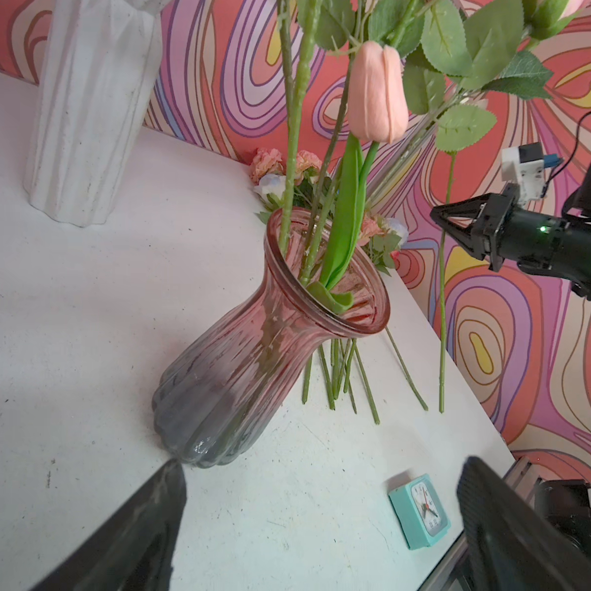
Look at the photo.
**From the camera's perspective, should a hand pushing the teal clock sideways toward the gripper start on its right or left side?**
right

**Seen by the camera, which item is not farther left, the white vase or the teal clock?**
the teal clock

**Which direction, left or right, in the camera's frame, would you tell someone to slide the gripper so it sits level with the white vase side to side?**
left

**If the only one of the teal clock and the white vase left unmoved is the one nearest the lens, is the white vase left unmoved?**
yes

**After mirroring the image left-to-right, which would appear higher, the white vase or the teal clock?**
the white vase

**A shout from the camera bounces off each object. Which of the white vase or the teal clock sends its echo back quicker?**
the white vase

